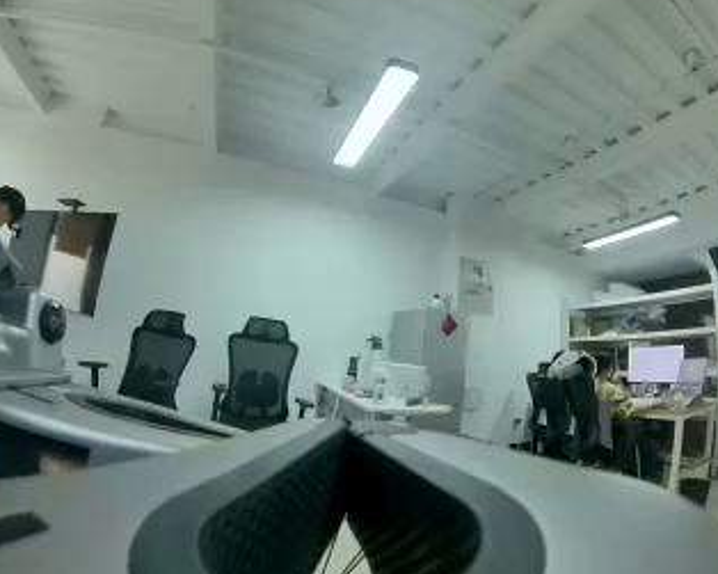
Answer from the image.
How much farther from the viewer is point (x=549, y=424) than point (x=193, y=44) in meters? 1.41
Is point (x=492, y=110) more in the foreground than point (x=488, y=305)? Yes.
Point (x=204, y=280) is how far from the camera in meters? 2.76
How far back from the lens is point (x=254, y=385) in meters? 2.31
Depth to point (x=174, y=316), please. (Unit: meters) 2.23
